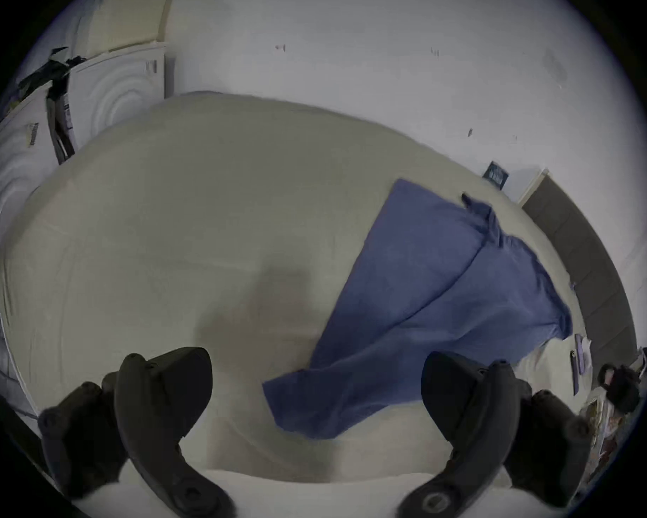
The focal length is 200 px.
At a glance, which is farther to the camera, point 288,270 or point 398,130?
point 398,130

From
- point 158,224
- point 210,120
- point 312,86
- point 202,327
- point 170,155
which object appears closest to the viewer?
point 202,327

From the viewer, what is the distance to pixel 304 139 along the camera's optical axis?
0.387 meters

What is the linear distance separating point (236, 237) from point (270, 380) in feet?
0.453

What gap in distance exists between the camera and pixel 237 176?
0.251 metres

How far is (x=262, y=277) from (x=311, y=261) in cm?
5.1

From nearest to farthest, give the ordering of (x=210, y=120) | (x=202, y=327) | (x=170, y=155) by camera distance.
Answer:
(x=202, y=327) < (x=170, y=155) < (x=210, y=120)

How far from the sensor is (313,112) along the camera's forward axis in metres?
0.616

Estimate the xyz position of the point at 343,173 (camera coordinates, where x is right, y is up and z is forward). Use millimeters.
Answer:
(35, 147, 322)

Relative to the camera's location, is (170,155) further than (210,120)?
No

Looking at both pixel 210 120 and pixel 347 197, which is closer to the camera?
pixel 347 197

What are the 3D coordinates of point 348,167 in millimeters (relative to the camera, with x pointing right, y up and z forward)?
(47, 169, 344)

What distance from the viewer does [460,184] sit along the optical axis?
52.7 centimetres

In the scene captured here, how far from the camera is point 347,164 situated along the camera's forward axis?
351 millimetres

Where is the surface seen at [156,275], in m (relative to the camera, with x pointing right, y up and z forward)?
(-0.155, -0.015, 0.144)

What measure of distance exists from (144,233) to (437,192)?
53.0 cm

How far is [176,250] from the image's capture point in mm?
164

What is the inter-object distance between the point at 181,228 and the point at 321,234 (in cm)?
15.7

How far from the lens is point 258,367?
0.419 ft

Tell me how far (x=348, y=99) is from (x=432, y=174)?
54.4 cm

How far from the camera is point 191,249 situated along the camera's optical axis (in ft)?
0.556

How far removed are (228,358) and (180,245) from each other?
0.123 metres

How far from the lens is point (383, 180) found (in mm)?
345
